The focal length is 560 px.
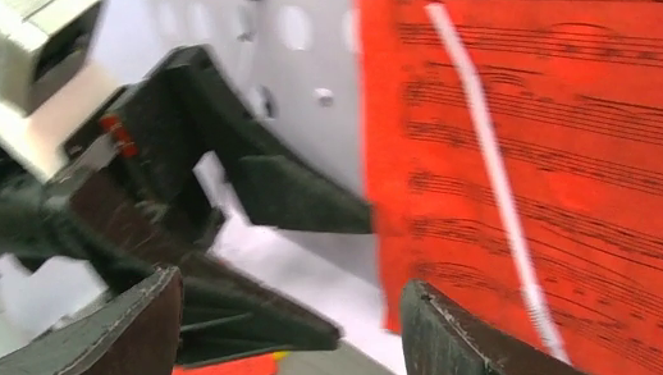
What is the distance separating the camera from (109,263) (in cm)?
19.8

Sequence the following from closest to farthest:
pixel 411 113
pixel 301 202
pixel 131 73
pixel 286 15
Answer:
1. pixel 411 113
2. pixel 286 15
3. pixel 301 202
4. pixel 131 73

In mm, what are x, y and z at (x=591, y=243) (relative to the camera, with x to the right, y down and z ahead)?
(86, 19, 187)

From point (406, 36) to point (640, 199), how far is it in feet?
0.309

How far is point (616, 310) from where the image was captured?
190 mm

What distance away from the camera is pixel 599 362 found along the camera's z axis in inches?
8.00

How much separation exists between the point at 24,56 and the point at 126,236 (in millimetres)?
69

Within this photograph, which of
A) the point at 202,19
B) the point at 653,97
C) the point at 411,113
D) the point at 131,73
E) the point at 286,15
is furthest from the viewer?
the point at 131,73

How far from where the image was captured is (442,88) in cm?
20.5

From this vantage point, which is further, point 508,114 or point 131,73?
point 131,73

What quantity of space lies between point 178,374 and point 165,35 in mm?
628

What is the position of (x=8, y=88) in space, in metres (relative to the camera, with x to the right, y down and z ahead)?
(-0.116, -0.036, 0.194)

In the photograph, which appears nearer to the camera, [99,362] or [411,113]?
[99,362]

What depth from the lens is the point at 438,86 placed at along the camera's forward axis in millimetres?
205

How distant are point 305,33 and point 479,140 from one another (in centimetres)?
9.4

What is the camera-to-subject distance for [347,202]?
26.6 cm

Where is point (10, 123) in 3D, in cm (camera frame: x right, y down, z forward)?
(-12.1, -2.4, 20.3)

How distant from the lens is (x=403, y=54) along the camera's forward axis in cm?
21.0

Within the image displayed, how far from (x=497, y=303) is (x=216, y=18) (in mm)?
197

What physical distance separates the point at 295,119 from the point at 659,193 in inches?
6.67

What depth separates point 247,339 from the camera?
233 millimetres

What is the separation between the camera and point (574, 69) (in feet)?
0.543

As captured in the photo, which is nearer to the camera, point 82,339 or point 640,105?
point 82,339
